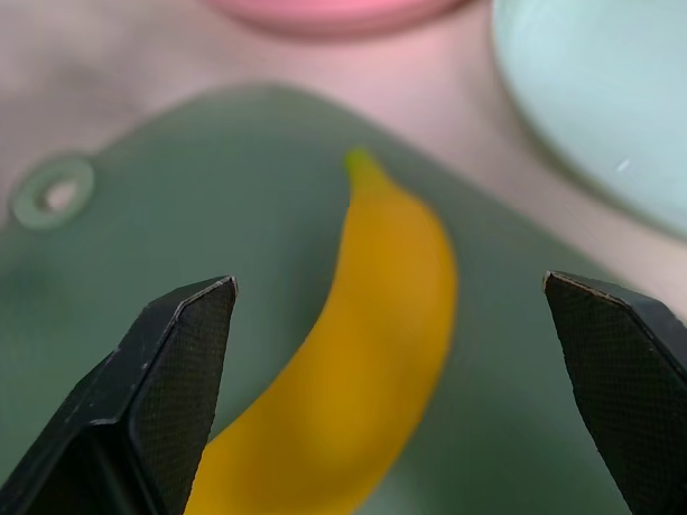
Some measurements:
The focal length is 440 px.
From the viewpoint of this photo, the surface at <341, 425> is 10.7 cm away.
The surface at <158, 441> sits 6.2 cm from the camera.
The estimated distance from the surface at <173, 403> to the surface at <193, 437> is 1.0 cm.
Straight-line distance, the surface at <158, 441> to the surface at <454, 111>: 16.0 cm.
